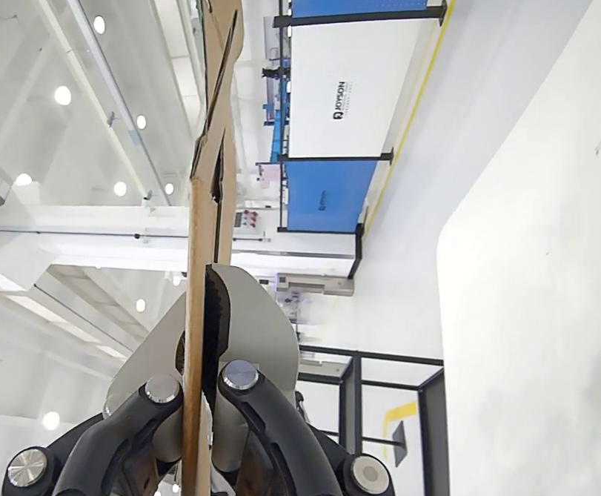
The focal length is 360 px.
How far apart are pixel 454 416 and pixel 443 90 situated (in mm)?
2640

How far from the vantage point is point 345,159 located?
3.846 meters

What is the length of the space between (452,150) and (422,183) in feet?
1.633

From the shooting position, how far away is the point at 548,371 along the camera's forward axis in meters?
0.404

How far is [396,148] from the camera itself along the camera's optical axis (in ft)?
12.354

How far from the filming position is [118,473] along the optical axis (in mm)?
61

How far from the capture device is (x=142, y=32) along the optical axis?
4.722m

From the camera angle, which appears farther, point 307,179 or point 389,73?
point 307,179

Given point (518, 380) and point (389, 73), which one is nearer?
point (518, 380)

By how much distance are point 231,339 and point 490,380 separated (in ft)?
1.693

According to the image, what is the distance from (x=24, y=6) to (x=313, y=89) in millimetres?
3199

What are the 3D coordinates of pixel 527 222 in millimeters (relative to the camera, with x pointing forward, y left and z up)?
(479, -264, 28)

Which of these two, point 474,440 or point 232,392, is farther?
point 474,440

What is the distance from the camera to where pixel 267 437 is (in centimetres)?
7.1

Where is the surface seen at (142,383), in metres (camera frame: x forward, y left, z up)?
(0.086, 0.042, -0.037)

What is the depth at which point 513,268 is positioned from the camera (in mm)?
493

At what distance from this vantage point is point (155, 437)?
7.3 cm

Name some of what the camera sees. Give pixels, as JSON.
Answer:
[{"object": "carton", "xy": [210, 149]}]
